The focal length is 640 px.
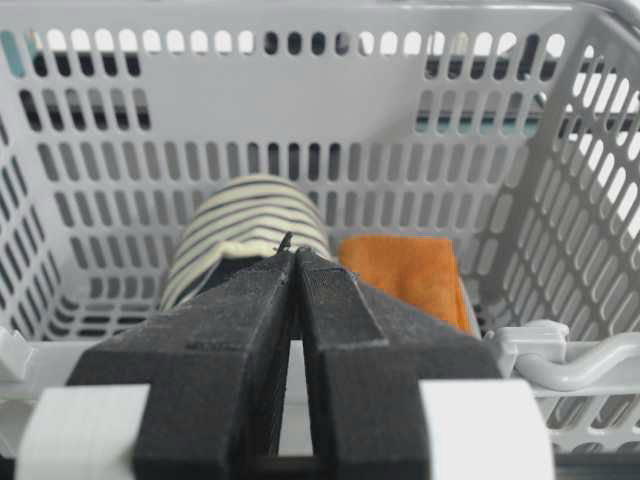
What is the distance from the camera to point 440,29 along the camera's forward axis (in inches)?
16.00

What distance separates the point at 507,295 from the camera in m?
0.549

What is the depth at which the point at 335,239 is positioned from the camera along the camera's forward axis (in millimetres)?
524

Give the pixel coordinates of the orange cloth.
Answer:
(405, 270)

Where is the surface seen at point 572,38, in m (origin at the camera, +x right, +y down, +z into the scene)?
(0.174, -0.130, 0.417)

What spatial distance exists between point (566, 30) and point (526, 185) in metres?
0.134

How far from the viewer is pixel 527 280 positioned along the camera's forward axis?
512 millimetres

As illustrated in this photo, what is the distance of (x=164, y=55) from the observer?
41.8 cm

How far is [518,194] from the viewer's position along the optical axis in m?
0.512

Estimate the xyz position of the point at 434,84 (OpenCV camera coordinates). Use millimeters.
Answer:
(87, -105, 440)

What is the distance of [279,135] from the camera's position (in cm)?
46.3

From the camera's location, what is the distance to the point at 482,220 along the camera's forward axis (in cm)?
53.5

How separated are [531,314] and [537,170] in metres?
0.114
